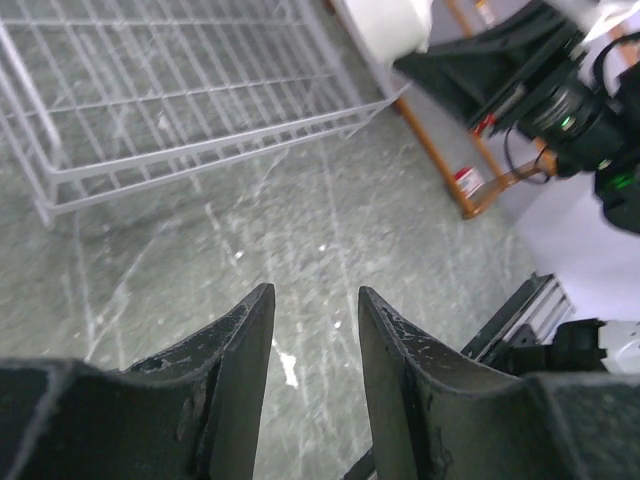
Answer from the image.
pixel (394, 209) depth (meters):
0.59
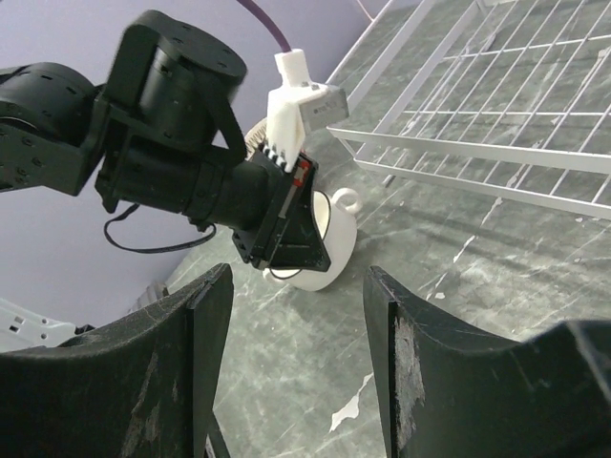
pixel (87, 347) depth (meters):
0.07
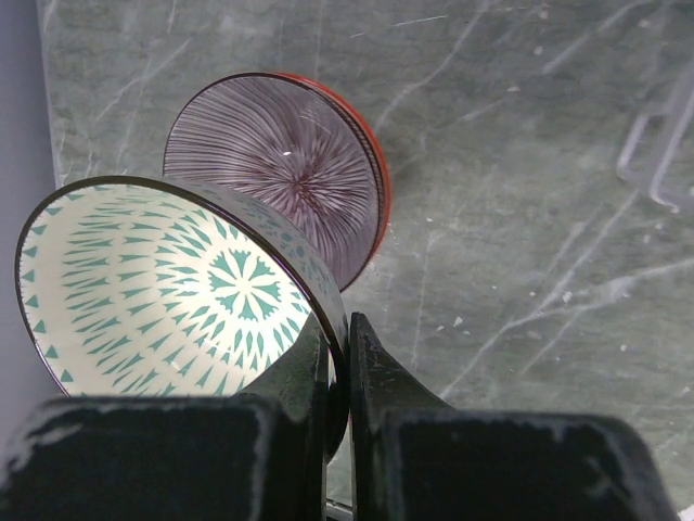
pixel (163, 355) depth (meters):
0.17
